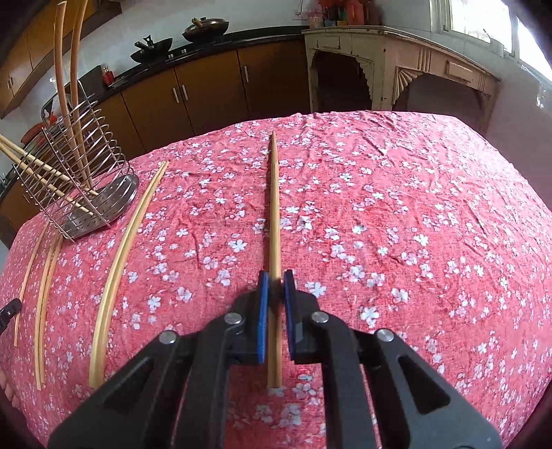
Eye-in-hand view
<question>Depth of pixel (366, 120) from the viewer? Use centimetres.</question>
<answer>27.8</answer>
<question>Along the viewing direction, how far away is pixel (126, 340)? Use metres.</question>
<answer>0.107</answer>
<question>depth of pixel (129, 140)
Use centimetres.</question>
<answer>109.2</answer>
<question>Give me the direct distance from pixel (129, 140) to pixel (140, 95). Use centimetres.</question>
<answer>32.8</answer>
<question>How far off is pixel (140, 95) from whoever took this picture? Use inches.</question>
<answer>35.5</answer>
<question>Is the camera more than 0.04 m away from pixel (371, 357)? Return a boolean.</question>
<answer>true</answer>
